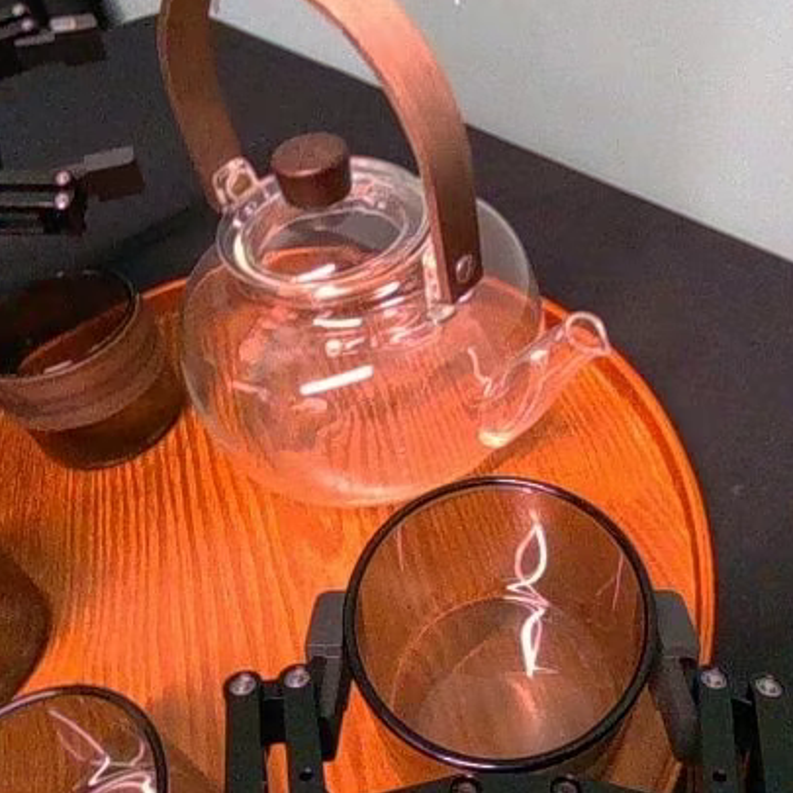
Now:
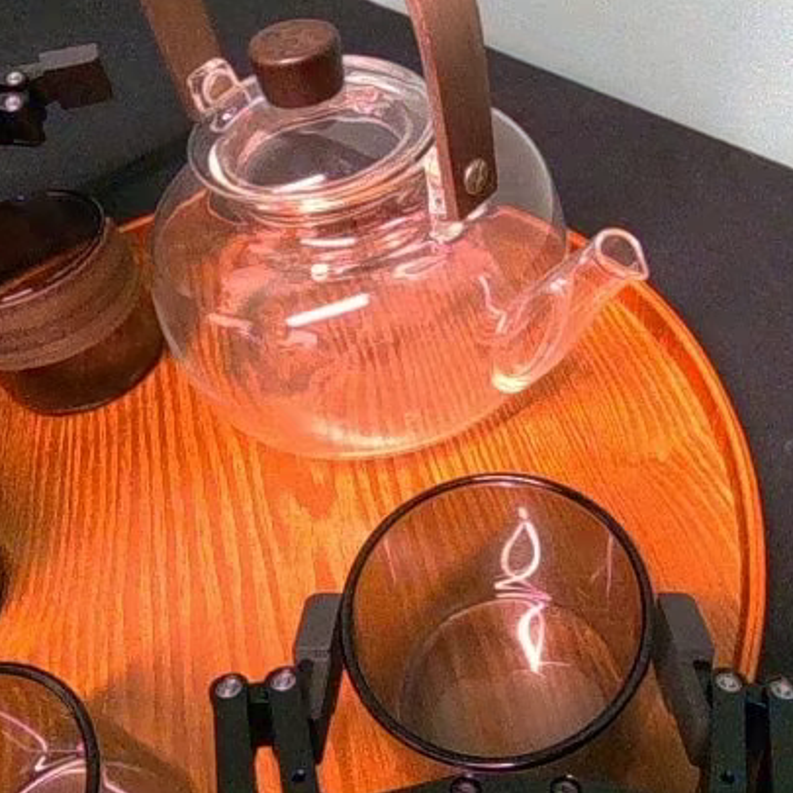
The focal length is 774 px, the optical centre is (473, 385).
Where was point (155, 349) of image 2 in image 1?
[175, 409]
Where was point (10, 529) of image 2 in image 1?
[50, 574]
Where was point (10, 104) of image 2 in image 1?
[60, 202]
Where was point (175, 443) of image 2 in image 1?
[196, 494]
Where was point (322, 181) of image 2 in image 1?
[333, 271]
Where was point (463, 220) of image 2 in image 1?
[454, 303]
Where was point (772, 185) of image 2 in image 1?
[722, 254]
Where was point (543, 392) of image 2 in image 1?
[524, 445]
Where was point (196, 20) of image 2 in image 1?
[222, 131]
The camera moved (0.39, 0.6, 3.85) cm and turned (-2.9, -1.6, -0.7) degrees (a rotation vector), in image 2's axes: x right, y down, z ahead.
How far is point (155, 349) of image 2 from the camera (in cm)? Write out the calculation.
In image 1: (175, 409)
Lens distortion: small
Corrected for the turn = (175, 409) rotated by (2.9, 1.6, 0.7) degrees = (200, 366)
Disparity in x = 200 − 155 = 45 px
Pixels from centre = 200 − 473 = -273 px
Depth = (focal length × move right − pixels from centre × move ahead) ÷ disparity = (774 × 0.39 − (-273) × 3.85) ÷ 45 = (301.86 − (-1051.05)) ÷ 45 = 1352.91 ÷ 45 = 30.1 cm
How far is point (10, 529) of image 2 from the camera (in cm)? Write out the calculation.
In image 1: (50, 574)
Lens distortion: small
Corrected for the turn = (50, 574) rotated by (2.9, 1.6, 0.7) degrees = (80, 526)
Disparity in x = 80 − 10 = 70 px
Pixels from centre = 80 − 473 = -393 px
Depth = (focal length × move right − pixels from centre × move ahead) ÷ disparity = (774 × 0.39 − (-393) × 3.85) ÷ 70 = (301.86 − (-1513.05)) ÷ 70 = 1814.91 ÷ 70 = 25.9 cm
